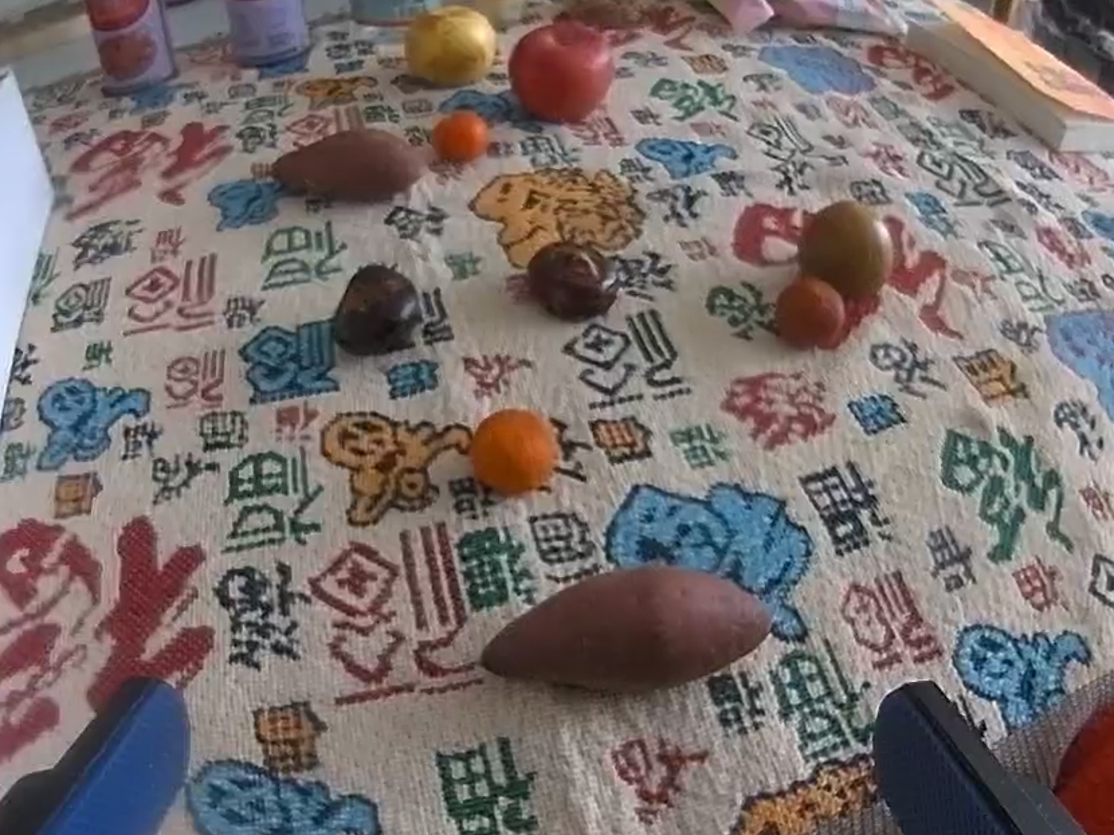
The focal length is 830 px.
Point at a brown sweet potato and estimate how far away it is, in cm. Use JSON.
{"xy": [638, 628], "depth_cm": 23.7}
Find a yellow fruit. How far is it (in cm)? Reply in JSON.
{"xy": [451, 47], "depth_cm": 51.6}
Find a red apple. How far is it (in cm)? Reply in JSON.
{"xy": [563, 65], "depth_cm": 47.2}
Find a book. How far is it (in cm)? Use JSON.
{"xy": [1055, 101], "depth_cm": 50.7}
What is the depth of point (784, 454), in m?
0.323
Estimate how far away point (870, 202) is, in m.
0.450
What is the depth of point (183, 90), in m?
0.573
